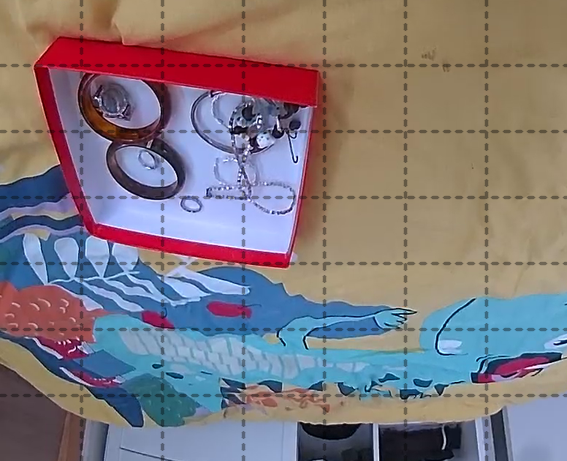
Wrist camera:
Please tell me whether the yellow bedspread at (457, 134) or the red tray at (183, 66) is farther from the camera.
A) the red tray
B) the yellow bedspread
B
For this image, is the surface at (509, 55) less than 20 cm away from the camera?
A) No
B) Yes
A
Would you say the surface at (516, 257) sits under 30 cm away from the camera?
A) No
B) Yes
A
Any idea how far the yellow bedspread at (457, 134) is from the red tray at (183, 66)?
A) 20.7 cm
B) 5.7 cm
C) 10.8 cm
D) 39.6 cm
A
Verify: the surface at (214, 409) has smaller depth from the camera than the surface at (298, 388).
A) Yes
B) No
B
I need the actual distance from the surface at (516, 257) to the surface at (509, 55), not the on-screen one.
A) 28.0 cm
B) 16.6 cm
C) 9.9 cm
A
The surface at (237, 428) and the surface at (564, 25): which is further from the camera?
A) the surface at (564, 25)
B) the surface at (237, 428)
B
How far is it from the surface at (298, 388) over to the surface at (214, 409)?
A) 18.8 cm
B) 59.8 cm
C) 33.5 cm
C
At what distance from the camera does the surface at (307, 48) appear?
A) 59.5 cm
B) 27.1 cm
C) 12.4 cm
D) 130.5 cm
B
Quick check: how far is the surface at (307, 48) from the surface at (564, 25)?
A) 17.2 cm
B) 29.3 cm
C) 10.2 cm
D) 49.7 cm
A
